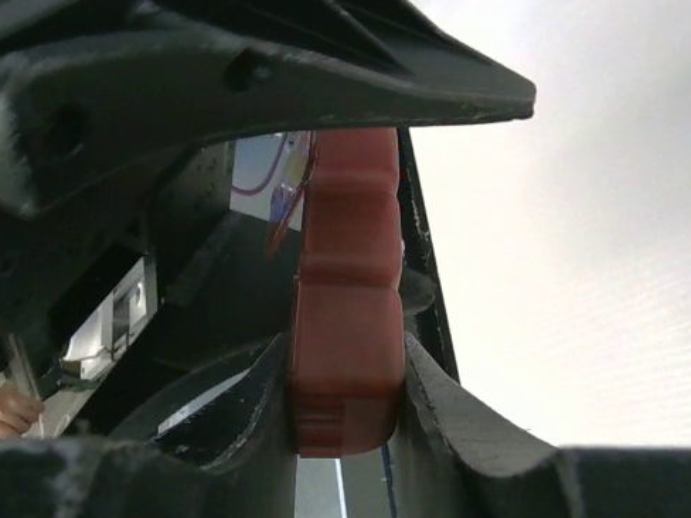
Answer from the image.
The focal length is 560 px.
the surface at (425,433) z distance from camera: 0.079 meters
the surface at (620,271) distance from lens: 0.314 meters
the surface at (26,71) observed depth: 0.075 meters
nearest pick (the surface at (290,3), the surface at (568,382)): the surface at (290,3)
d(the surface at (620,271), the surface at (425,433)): 0.277 meters
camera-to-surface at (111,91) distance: 0.086 meters
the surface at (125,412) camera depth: 0.145 meters
